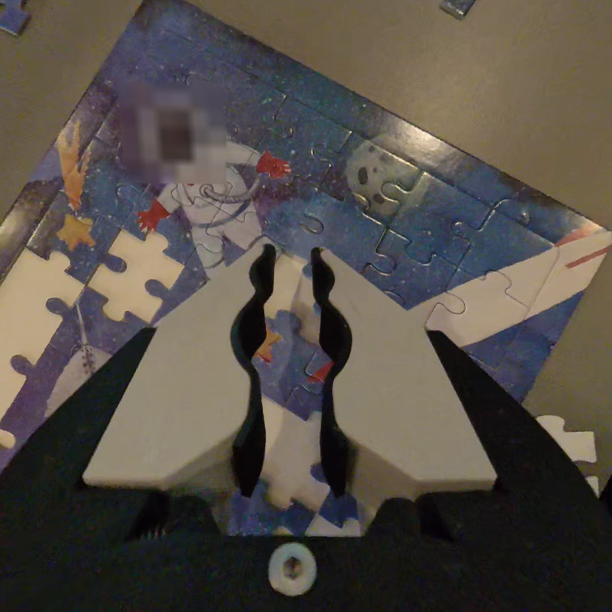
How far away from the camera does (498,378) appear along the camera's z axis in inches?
6.19

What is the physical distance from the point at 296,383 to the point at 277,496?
0.043m

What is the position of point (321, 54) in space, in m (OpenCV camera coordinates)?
(0.006, -0.105, 0.166)

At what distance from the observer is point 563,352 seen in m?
0.157

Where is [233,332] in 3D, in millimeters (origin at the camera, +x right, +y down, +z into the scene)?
(-17, 6, 93)

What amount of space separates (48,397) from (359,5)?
0.205 m

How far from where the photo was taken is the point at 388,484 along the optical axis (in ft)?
0.222

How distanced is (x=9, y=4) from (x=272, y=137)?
0.130 m

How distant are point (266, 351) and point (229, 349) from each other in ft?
0.237

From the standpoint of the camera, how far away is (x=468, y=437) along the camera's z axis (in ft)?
0.238

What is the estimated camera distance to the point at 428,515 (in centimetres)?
6.3

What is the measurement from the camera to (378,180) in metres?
0.162

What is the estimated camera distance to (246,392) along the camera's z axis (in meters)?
0.079

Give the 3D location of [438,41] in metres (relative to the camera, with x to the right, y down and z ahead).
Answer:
(0.054, -0.109, 0.164)

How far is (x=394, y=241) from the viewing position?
0.161 meters

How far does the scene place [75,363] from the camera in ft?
0.531
